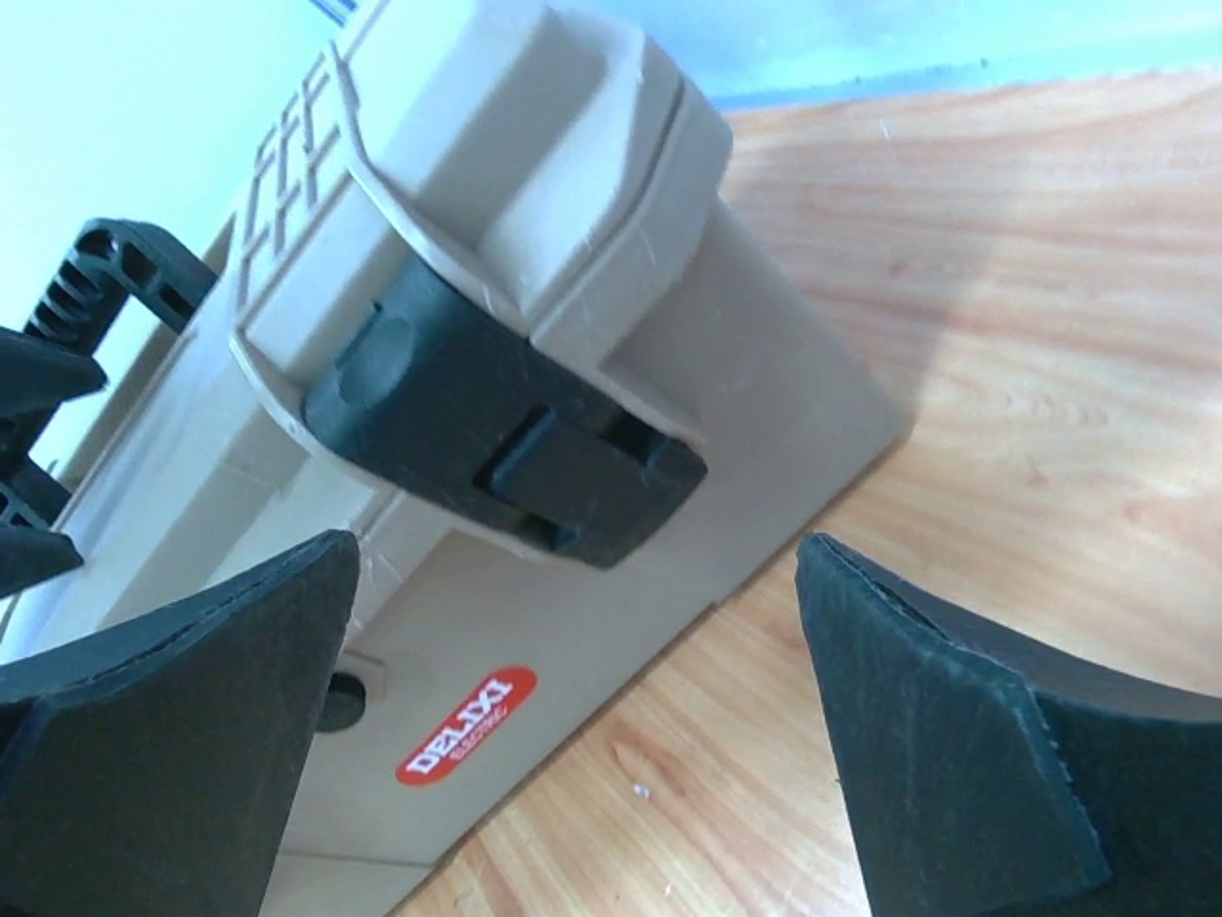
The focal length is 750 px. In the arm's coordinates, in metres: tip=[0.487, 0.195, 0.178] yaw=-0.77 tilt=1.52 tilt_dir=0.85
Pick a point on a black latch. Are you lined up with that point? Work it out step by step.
Black latch: at (516, 430)
Spot straight below the gripper: (906, 729)
Error right in the image ≈ -0.024 m
Error up in the image ≈ 0.045 m
Image right, in the arm's axes = (cos(yaw), sin(yaw)) = (cos(-0.77), sin(-0.77)) = (0.718, -0.696)
Image up, in the arm's axes = (-sin(yaw), cos(yaw)) = (0.696, 0.718)
Move = error right × image right + error up × image up = -0.024 × (0.718, -0.696) + 0.045 × (0.696, 0.718) = (0.014, 0.049) m
New position = tip + move = (0.487, 0.195) + (0.014, 0.049) = (0.501, 0.244) m
Length of the move = √(0.014² + 0.049²) = 0.051 m
Lined up (within 0.02 m)? 0.051 ≥ 0.02, so no
